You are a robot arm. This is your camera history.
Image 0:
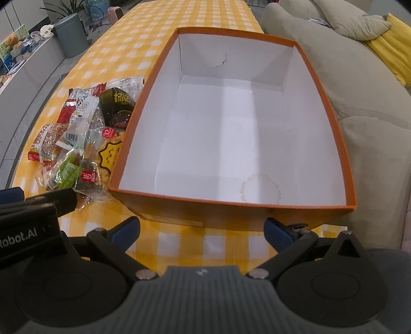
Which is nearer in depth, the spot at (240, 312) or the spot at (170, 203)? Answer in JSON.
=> {"result": "spot at (240, 312)"}
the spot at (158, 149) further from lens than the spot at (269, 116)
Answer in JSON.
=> {"result": false}
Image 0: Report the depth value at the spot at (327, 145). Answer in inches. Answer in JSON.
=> {"result_in": 7.4}
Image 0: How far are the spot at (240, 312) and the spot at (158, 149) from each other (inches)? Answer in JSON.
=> {"result_in": 9.8}
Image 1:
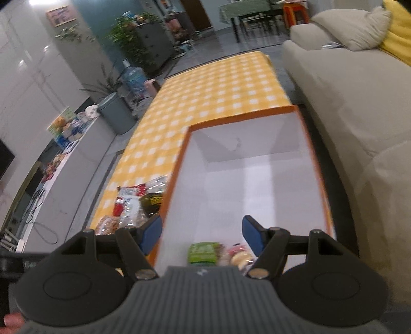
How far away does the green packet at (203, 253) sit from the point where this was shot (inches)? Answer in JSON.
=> {"result_in": 10.9}
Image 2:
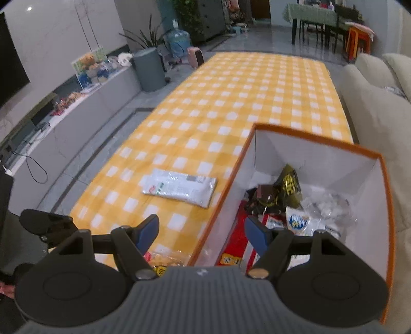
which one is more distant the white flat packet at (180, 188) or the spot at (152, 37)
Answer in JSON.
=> {"result": "spot at (152, 37)"}
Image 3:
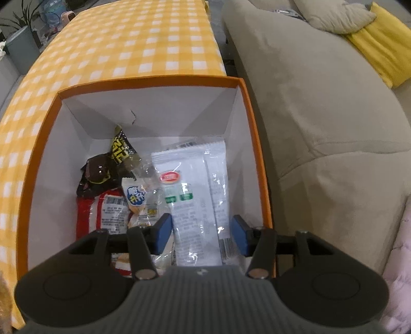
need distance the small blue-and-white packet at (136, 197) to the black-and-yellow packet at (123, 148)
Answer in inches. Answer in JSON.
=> {"result_in": 2.5}
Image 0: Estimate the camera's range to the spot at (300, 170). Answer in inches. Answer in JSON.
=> {"result_in": 9.9}
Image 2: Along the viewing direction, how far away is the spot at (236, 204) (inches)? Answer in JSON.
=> {"result_in": 10.7}
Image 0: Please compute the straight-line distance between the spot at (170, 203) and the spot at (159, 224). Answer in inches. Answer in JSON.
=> {"result_in": 4.4}
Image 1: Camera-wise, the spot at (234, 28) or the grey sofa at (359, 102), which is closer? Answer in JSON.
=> {"result": "grey sofa at (359, 102)"}
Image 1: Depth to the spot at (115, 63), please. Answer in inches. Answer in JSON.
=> {"result_in": 88.3}
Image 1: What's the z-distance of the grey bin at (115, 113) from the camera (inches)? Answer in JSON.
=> {"result_in": 65.9}
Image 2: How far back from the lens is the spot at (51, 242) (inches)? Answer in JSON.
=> {"result_in": 5.3}
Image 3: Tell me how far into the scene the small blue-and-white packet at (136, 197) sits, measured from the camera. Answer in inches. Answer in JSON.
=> {"result_in": 7.9}
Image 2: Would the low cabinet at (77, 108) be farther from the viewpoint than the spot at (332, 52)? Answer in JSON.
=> {"result": false}
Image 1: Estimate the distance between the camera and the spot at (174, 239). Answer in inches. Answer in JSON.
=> {"result_in": 11.0}
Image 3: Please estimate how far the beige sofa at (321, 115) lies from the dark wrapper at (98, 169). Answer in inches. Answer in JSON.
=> {"result_in": 17.6}
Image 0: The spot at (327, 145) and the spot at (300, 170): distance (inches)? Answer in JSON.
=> {"result_in": 2.7}
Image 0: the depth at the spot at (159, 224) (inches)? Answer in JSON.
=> {"result_in": 9.3}
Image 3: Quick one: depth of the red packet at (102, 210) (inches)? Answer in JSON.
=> {"result_in": 8.0}
